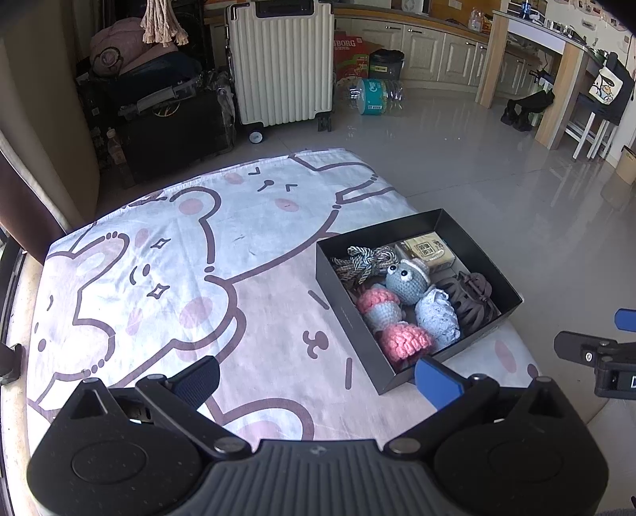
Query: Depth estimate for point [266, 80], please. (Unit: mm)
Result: 800 millimeters.
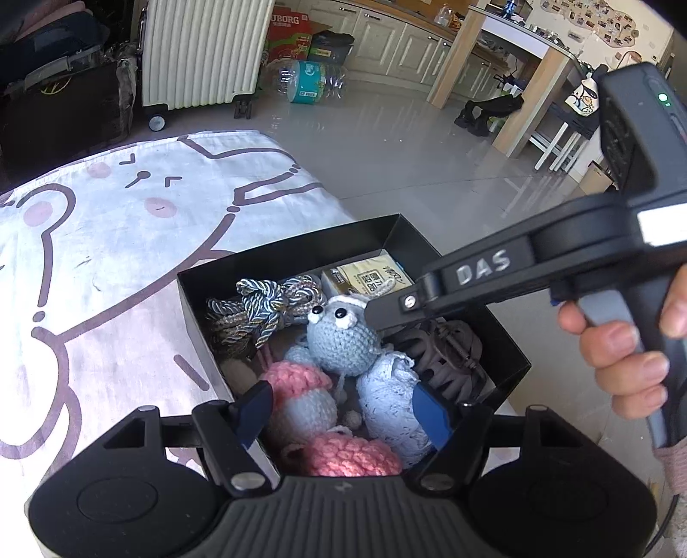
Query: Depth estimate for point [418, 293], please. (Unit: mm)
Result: 120 millimeters.
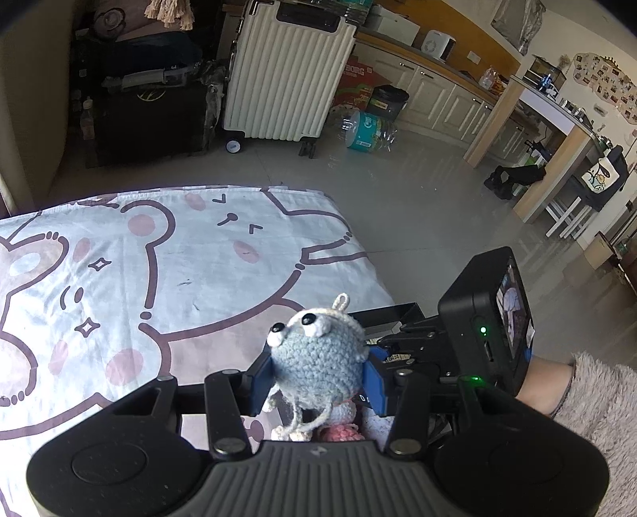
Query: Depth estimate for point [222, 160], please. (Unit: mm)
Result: 849 millimeters.
